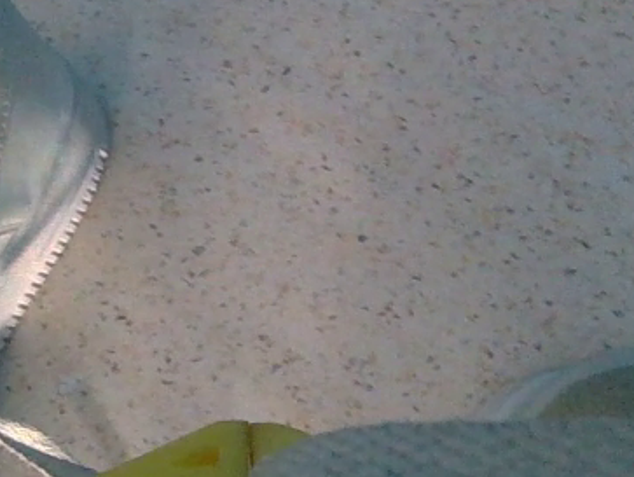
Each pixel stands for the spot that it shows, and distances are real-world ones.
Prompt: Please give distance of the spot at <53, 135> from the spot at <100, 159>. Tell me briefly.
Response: Just about 36 millimetres.

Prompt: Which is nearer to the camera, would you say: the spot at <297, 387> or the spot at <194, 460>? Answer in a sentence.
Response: Pretty sure it's the spot at <194, 460>.

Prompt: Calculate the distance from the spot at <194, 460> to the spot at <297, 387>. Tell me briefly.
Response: Straight line: 167 millimetres.

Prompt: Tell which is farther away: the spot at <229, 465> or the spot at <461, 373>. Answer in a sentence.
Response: The farther one is the spot at <461, 373>.

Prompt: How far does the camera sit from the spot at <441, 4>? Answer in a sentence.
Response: I'd say 286 millimetres.

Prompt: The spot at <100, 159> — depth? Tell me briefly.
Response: 280 millimetres or so.

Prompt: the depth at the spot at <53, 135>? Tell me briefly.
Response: Roughly 244 millimetres from the viewpoint.

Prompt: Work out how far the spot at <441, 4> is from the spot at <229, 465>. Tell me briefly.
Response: roughly 249 millimetres

